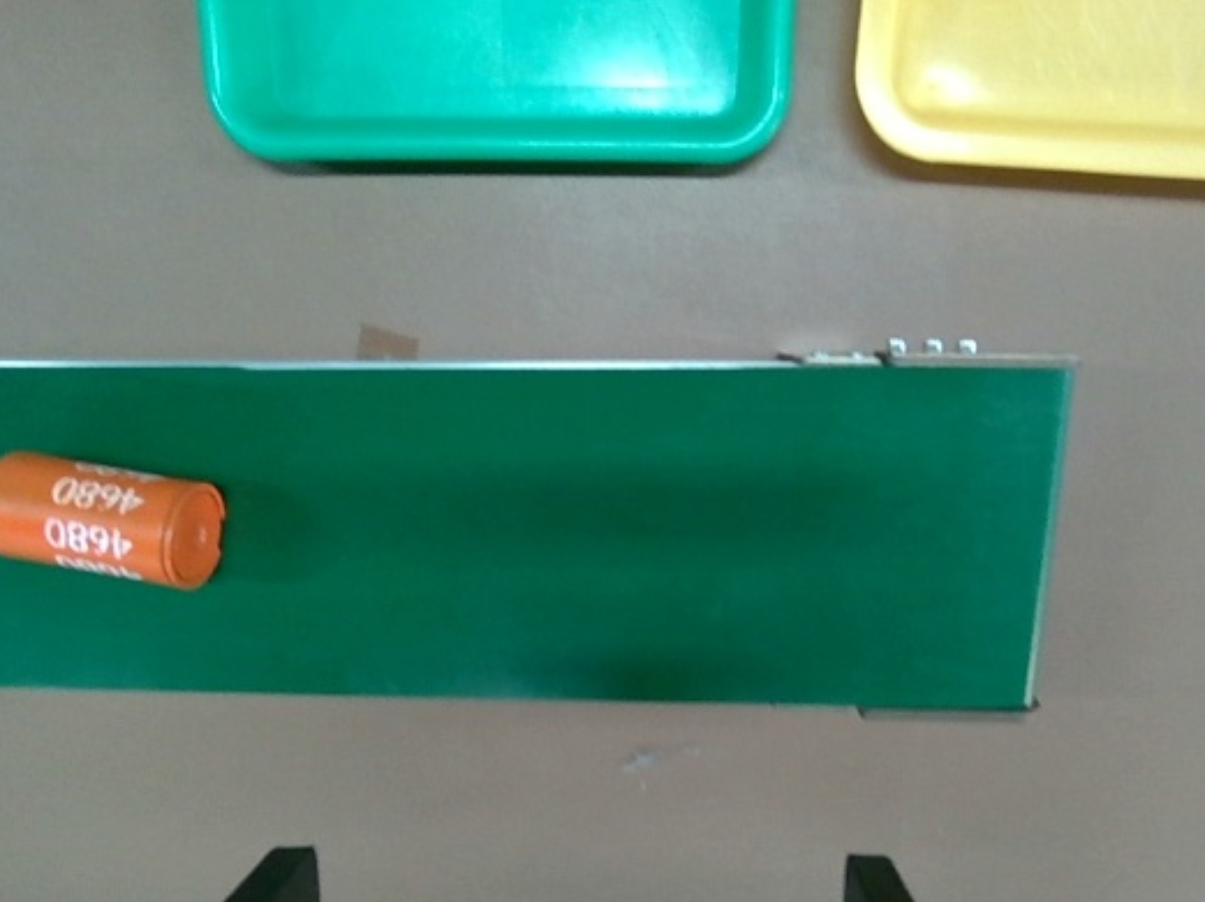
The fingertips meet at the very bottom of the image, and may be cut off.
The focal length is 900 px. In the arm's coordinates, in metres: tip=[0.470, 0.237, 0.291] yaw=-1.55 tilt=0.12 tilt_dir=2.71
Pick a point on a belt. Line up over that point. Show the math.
Belt: at (597, 526)
Going straight down, the gripper lands at: (647, 570)
Offset right in the image ≈ -0.021 m
Offset up in the image ≈ 0.019 m
Image right, in the arm's axes = (cos(yaw), sin(yaw)) = (cos(-1.55), sin(-1.55)) = (0.021, -1.000)
Image up, in the arm's axes = (-sin(yaw), cos(yaw)) = (1.000, 0.021)
Move = offset right * image right + offset up * image up = -0.021 * (0.021, -1.000) + 0.019 * (1.000, 0.021) = (0.019, 0.021) m
Goal = tip + move = (0.470, 0.237) + (0.019, 0.021) = (0.489, 0.258) m
Distance to move = sqrt(0.019^2 + 0.021^2) = 0.028 m
Already lined up (within 0.02 m)? 0.028 >= 0.02, so no
